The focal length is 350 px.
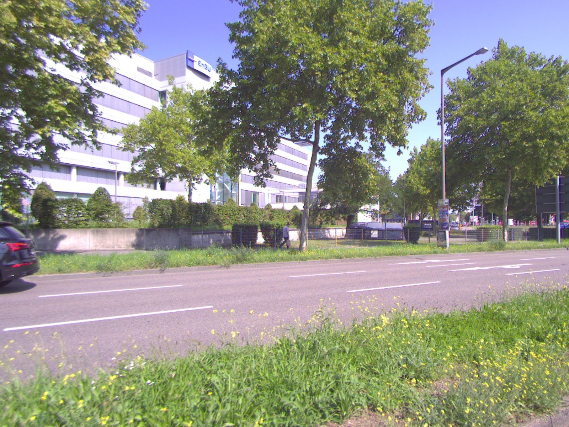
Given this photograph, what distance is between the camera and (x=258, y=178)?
59.2 ft

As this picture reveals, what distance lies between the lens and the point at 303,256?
47.0 feet

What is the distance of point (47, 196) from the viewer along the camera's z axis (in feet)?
64.4

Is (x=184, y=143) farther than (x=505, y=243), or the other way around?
(x=184, y=143)

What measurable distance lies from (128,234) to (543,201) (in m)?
30.8

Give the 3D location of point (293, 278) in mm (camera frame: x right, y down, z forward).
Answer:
(244, 1673, 9368)

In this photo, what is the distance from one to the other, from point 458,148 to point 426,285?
19.3 m

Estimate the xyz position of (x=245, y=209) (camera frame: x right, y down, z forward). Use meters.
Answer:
(-3.39, -0.35, 31.00)

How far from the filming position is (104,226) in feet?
67.6

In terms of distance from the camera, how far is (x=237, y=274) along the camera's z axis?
10248 mm

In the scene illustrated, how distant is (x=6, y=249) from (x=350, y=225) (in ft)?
119

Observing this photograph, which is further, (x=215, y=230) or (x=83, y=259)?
(x=215, y=230)

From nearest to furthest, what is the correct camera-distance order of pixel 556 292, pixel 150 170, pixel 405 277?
pixel 556 292 < pixel 405 277 < pixel 150 170

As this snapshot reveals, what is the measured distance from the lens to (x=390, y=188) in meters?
34.7

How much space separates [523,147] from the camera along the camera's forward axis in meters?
19.0

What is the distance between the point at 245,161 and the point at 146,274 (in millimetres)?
8833

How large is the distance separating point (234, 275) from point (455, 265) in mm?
7550

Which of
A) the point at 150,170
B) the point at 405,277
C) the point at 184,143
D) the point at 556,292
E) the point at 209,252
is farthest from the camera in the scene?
the point at 184,143

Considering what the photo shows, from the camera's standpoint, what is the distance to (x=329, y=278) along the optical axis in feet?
29.8

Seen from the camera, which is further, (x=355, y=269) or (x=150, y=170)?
(x=150, y=170)

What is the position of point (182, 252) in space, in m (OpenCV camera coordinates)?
(-3.73, 1.39, 13.06)

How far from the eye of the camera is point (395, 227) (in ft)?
129

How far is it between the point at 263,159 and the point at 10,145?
10.1 m
